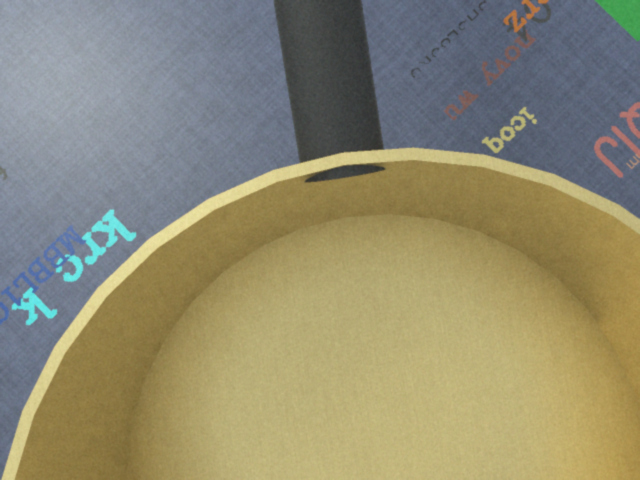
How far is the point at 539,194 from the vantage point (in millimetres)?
234

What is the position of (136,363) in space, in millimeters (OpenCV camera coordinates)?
(-62, 41, 304)

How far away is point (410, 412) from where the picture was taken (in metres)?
0.33

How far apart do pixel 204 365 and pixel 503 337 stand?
109mm

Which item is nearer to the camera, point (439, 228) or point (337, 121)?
point (337, 121)

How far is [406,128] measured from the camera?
1.109 feet

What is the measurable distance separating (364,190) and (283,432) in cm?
10.7

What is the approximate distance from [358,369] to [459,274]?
0.165ft

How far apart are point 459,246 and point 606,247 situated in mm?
86

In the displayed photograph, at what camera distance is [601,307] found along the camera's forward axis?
1.016 feet

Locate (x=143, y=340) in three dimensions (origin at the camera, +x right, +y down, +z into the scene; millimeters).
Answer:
(-58, 33, 297)

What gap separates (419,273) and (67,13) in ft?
0.54

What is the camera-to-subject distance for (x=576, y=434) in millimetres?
325

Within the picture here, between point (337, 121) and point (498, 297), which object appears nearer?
point (337, 121)

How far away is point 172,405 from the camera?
32.9 cm

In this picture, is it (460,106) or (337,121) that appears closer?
(337,121)

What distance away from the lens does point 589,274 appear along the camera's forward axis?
29.0 centimetres

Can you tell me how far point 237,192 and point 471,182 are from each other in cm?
6.5

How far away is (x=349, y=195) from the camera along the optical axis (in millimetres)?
276

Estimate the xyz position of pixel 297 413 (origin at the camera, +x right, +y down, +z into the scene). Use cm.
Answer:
(-0.8, 6.3, 32.8)

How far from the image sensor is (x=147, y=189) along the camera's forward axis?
13.34 inches
